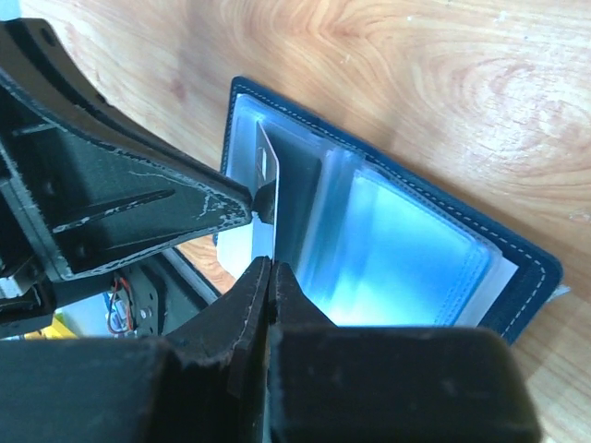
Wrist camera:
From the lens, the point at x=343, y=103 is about 6.1in away.
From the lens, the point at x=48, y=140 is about 5.8in away.
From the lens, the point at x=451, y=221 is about 4.8in away.
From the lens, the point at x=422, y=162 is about 5.4in away.
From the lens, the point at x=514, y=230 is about 4.8in away.
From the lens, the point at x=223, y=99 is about 8.2in away.
